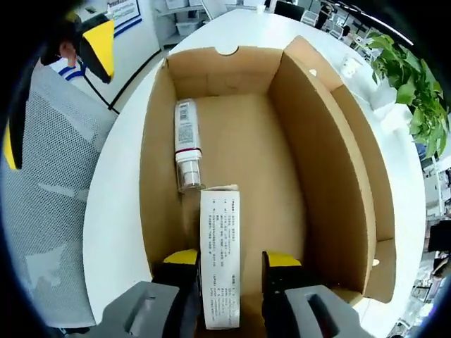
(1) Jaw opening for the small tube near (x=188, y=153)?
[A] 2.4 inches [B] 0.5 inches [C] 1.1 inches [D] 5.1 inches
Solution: C
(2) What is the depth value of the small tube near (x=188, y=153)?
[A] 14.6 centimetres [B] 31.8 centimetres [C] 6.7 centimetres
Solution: A
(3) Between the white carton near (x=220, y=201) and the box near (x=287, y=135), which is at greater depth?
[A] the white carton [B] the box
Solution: B
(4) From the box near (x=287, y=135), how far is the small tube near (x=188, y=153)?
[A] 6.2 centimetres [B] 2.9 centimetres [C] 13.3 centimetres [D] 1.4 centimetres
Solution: C
